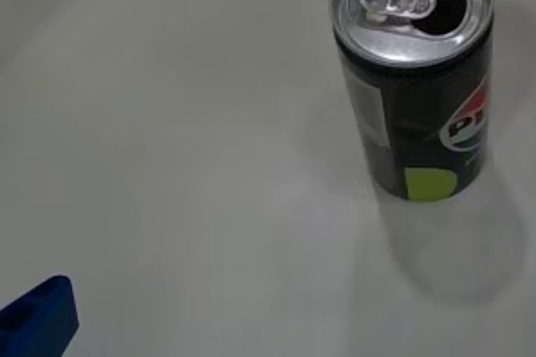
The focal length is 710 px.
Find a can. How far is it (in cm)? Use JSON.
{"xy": [414, 42], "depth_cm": 21.9}
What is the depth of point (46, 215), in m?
0.319
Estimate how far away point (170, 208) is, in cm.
31.2
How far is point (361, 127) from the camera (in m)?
0.263
